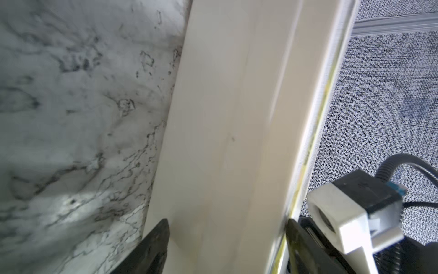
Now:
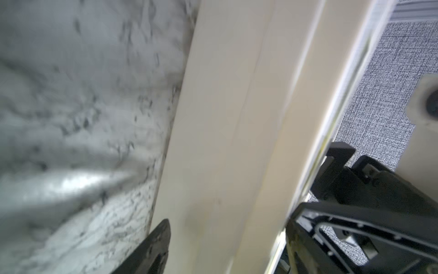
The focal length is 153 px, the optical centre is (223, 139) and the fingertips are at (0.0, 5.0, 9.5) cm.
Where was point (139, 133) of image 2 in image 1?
[140, 92]
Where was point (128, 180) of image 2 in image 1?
[127, 144]
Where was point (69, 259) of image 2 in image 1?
[56, 233]
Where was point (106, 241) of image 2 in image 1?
[100, 217]
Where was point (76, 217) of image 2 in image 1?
[67, 178]
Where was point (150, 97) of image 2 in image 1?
[152, 55]
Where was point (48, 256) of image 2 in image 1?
[31, 223]
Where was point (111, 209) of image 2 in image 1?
[107, 177]
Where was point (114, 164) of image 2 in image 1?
[113, 120]
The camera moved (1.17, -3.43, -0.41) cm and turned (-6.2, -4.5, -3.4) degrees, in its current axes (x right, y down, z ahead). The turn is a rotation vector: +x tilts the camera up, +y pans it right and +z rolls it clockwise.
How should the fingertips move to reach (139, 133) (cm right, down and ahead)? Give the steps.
Same point in image 1: (140, 92)
Lens distortion: small
Corrected for the turn = (140, 92) rotated by (6.2, 4.5, 3.4) degrees = (155, 71)
Disparity in y = 71 - 133 = -62 px
Pixels from centre = 71 - 139 = -68 px
Depth = (focal length * move down - pixels from centre * move ahead) / disparity = (153 * (-3.43) - (-68) * (-0.41)) / (-62) = (-524.79 - 27.88) / (-62) = -552.67 / (-62) = 8.9 cm
Right of the camera = (x - centre x) * depth / focal length = (139 - 223) * 8.9 / 153 = -4.9 cm
Down from the camera = (y - centre y) * depth / focal length = (133 - 139) * 8.9 / 153 = -0.3 cm
From the fingertips = (right, down, depth) - fingertips = (-4.9, -0.3, 8.9) - (0.0, 5.0, 9.5) = (-4.9, -5.3, -0.6) cm
If I closed now, would that point be between the fingertips? no
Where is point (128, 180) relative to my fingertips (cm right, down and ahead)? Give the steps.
Same point in image 1: (127, 144)
Lens distortion: small
Corrected for the turn = (127, 144) rotated by (6.2, 4.5, 3.4) degrees = (143, 122)
Disparity in y = 122 - 180 = -58 px
Pixels from centre = 122 - 139 = -17 px
Depth = (focal length * move down - pixels from centre * move ahead) / disparity = (153 * (-3.43) - (-17) * (-0.41)) / (-58) = (-524.79 - 6.97) / (-58) = -531.76 / (-58) = 9.2 cm
Right of the camera: about -5.7 cm
Down from the camera: about 2.3 cm
From the fingertips = (right, down, depth) - fingertips = (-5.7, 2.3, 9.2) - (0.0, 5.0, 9.5) = (-5.7, -2.7, -0.3) cm
If I closed now, would that point be between the fingertips? no
